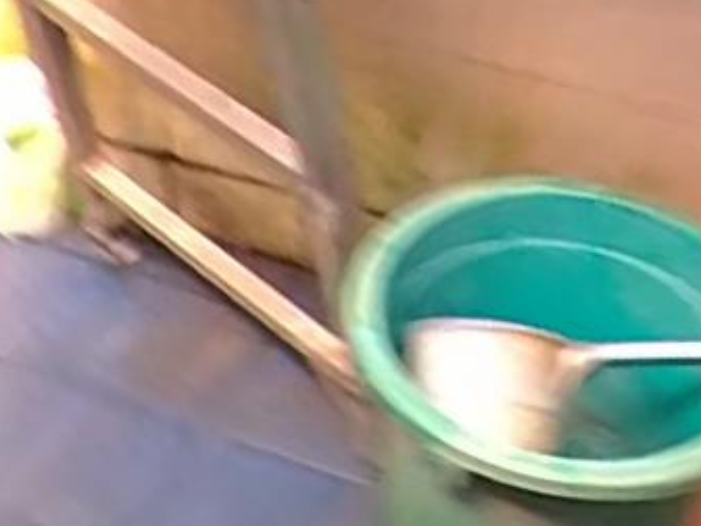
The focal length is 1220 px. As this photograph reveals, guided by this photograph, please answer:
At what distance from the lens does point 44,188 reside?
171.9cm

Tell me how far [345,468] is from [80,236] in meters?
0.541

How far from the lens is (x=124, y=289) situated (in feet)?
5.559

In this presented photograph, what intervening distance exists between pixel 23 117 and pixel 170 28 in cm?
32.7

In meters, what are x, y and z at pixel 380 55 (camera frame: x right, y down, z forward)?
(0.036, -0.247, 1.459)

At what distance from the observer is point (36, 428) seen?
1.523 m

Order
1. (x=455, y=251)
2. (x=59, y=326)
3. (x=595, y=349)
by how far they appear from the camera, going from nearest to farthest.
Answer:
(x=595, y=349) → (x=455, y=251) → (x=59, y=326)

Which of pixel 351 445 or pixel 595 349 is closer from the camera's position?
pixel 595 349

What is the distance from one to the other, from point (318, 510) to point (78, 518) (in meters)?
0.282

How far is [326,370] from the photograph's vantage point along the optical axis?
1382 millimetres

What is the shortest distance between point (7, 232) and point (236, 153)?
367 mm

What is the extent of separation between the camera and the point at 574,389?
1.055 metres

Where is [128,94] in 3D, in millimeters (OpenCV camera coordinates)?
(-323, -244, 1773)

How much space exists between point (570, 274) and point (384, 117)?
19.85 inches

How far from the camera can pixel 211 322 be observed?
163.4 cm

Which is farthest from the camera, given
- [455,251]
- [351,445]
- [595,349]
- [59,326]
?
[59,326]

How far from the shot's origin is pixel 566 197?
1054mm

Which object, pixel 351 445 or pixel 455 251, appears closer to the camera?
pixel 455 251

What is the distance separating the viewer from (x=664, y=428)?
1.022 metres

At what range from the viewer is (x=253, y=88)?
4.524 ft

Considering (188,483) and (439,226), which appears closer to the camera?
(439,226)

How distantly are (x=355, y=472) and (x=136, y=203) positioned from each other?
1.414 feet

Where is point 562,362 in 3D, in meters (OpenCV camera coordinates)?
(0.173, 0.081, 1.003)
